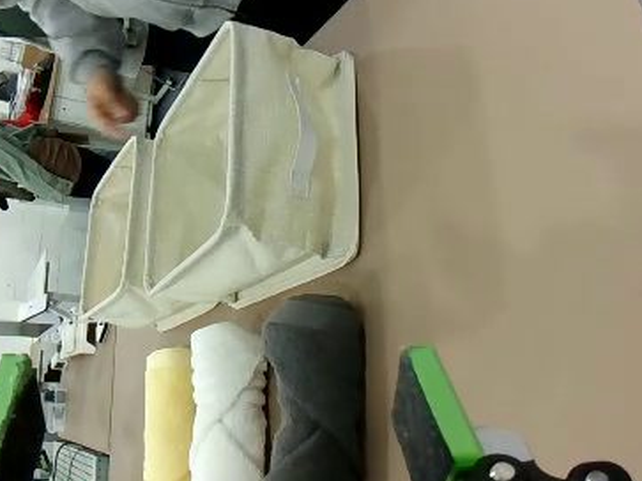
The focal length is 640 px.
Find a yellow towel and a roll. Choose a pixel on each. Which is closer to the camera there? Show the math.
Yellow towel: at (170, 409), depth ≈ 79.5 cm
Roll: at (230, 427), depth ≈ 61.7 cm
Comparison: 61.7 < 79.5
Answer: roll
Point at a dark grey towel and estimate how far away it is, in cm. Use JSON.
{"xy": [312, 336], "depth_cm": 50.8}
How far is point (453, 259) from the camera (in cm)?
44.9
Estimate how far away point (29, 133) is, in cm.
268.0
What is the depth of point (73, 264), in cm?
582.0
